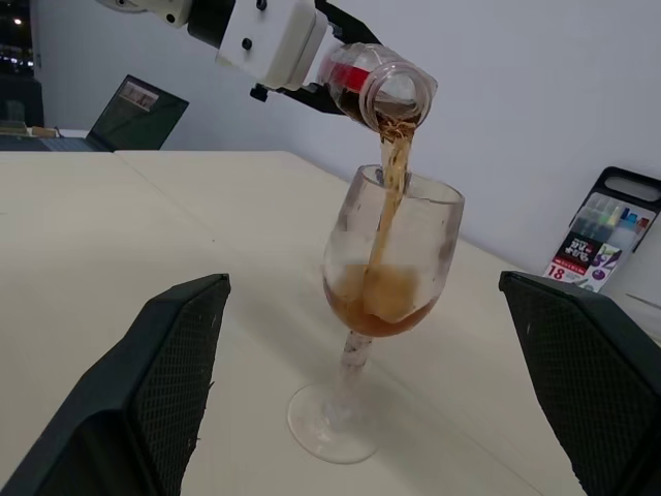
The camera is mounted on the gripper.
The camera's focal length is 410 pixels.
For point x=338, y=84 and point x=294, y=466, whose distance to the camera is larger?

Point x=294, y=466.

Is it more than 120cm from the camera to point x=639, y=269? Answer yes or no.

No.

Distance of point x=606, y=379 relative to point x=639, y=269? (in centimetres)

63.9cm.

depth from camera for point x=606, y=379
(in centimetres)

6.5cm.

